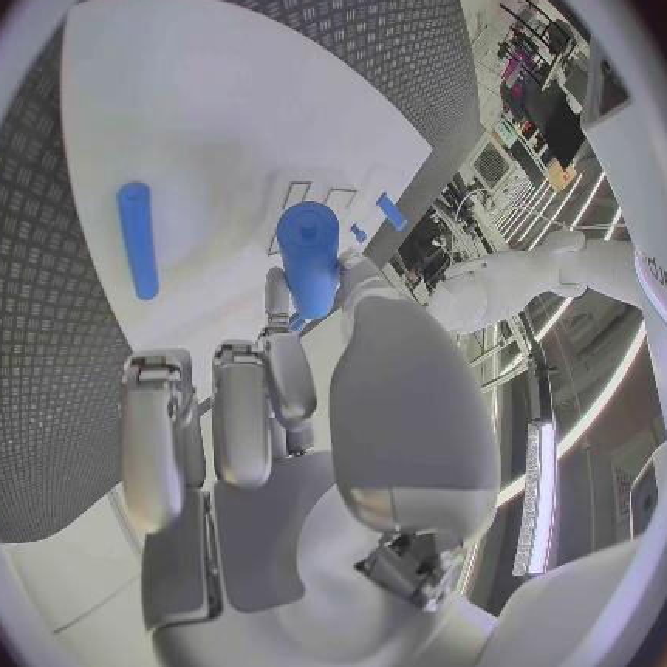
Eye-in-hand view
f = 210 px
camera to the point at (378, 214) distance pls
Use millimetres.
298 mm
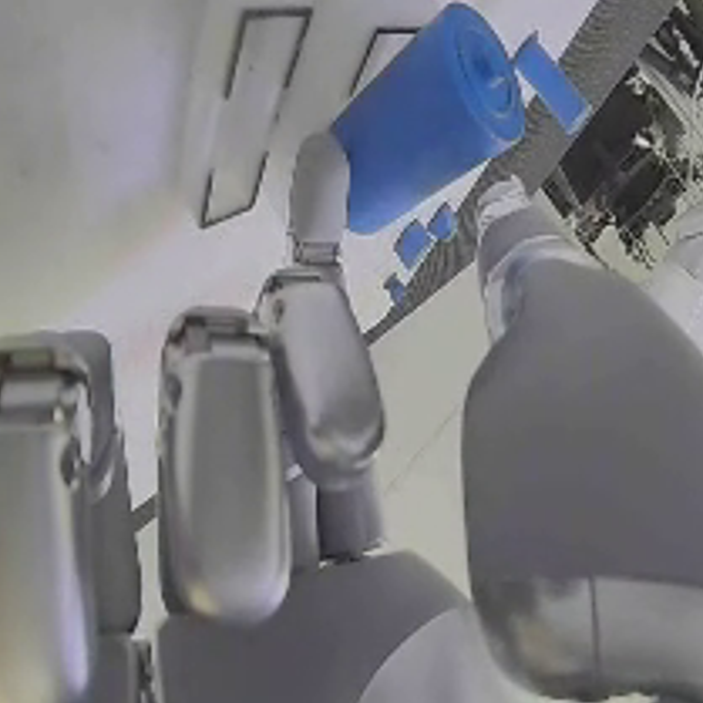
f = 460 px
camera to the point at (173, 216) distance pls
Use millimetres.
127 mm
